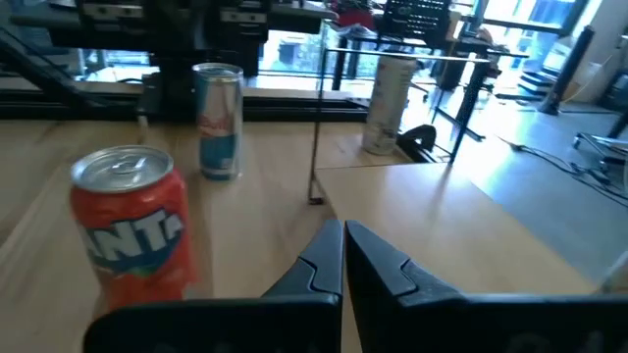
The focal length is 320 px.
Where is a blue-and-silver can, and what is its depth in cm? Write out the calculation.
Location: (218, 121)
Edges: (219, 63), (219, 179)
Size in the image = 179 − 63 = 116 px
True size ≈ 13.9 cm
Distance = focal length × true size ÷ size in the image = 320 × 13.9 ÷ 116 = 38.3 cm
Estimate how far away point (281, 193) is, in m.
0.401
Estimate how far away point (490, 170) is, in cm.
246.4
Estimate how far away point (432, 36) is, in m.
2.235
